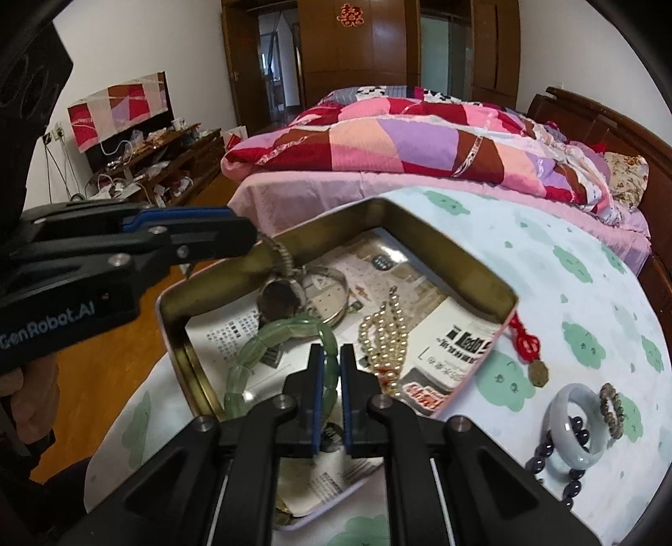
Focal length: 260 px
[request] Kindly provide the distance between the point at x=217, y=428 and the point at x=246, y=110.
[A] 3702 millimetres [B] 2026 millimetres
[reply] A
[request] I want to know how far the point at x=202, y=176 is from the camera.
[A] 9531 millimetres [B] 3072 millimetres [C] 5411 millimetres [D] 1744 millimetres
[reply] D
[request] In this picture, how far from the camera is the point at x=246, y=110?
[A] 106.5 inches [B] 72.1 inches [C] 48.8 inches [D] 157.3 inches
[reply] A
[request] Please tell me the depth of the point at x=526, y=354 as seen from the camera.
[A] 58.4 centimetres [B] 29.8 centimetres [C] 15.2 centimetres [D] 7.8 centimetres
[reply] C
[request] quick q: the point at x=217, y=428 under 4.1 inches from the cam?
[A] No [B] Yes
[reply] B
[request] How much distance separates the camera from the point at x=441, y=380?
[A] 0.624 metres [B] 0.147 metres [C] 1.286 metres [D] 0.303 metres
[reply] B
